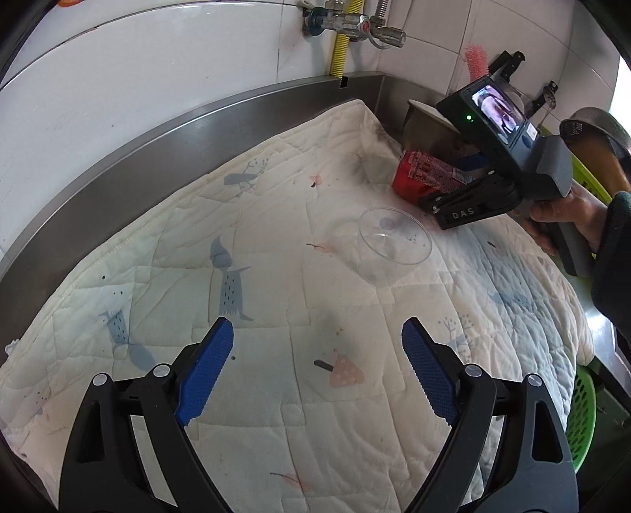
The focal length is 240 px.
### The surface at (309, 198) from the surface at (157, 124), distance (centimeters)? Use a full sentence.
The actual distance between the surface at (309, 198) and the surface at (157, 124) is close to 18.3 cm.

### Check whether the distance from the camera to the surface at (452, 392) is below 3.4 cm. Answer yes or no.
no

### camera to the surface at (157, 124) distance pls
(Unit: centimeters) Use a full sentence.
Relative to the camera, the surface at (157, 124) sits at a depth of 14.7 cm.

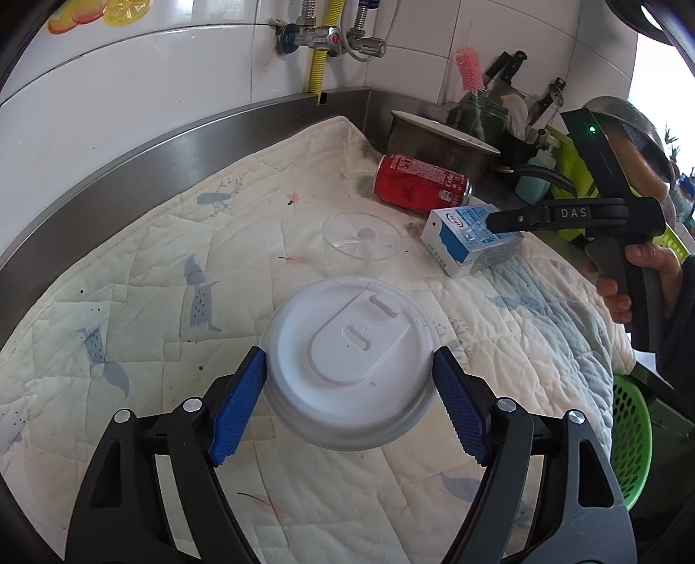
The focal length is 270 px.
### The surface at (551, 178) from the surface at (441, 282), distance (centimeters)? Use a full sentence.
The actual distance between the surface at (551, 178) and the surface at (441, 282) is close to 30.9 cm.

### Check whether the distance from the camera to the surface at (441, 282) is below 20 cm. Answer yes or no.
no

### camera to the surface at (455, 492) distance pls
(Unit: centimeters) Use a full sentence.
Relative to the camera, the surface at (455, 492) sits at a depth of 12.4 cm.

